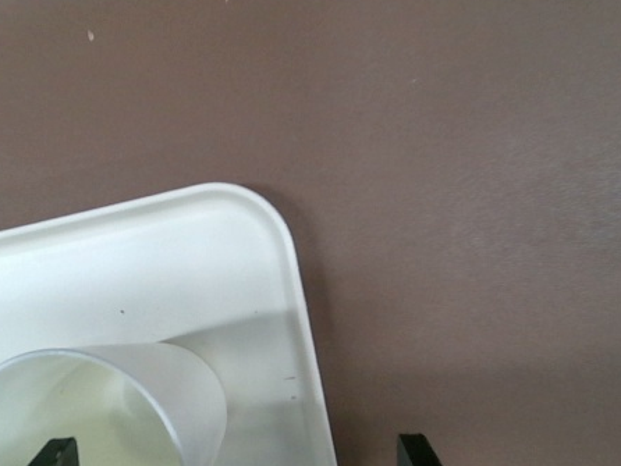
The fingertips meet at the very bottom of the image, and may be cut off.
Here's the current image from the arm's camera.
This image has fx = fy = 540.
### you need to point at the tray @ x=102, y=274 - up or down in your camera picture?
Needs to go up.

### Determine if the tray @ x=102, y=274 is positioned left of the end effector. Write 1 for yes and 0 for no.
1

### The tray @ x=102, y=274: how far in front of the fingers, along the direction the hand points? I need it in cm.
Something like 7.9 centimeters.

